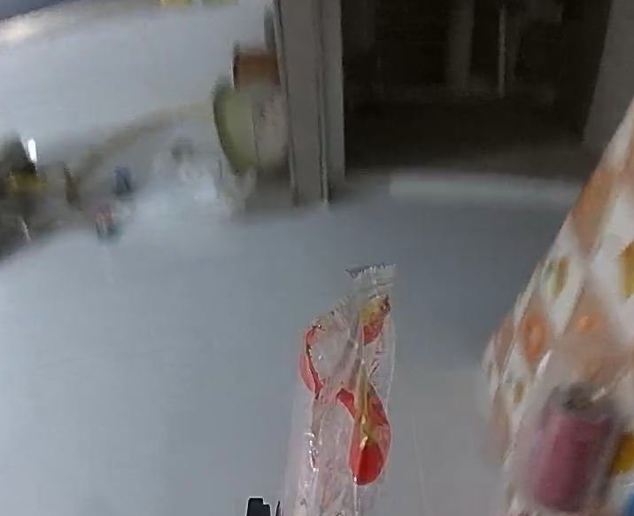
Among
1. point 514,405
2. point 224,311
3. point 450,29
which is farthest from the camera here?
point 450,29

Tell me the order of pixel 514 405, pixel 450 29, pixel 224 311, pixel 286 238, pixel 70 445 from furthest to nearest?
pixel 450 29
pixel 286 238
pixel 224 311
pixel 70 445
pixel 514 405

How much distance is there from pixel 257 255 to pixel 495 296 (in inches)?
18.11

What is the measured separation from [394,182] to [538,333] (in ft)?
2.249

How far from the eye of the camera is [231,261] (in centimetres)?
105.8

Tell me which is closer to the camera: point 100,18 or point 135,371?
point 135,371

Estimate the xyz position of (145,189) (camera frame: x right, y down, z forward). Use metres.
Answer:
(-0.389, -0.170, 1.213)

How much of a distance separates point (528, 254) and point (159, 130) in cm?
105.1

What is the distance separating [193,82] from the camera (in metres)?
1.541

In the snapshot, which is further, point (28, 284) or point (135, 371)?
point (28, 284)

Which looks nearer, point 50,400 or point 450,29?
point 50,400

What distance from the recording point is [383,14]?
1340mm

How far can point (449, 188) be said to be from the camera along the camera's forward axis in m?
1.185

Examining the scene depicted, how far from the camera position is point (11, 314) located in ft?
3.278

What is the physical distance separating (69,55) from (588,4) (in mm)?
1456

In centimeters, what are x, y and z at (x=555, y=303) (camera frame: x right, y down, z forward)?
(23.4, 3.6, 50.0)

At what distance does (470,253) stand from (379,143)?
1.249 feet

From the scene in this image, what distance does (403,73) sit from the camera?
1.441 meters

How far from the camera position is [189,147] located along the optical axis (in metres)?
1.372

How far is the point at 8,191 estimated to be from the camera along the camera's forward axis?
1161 mm

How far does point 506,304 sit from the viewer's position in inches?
37.17

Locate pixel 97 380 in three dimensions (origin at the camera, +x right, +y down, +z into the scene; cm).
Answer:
(-37.3, 19.7, 85.4)

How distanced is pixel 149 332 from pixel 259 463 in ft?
1.109
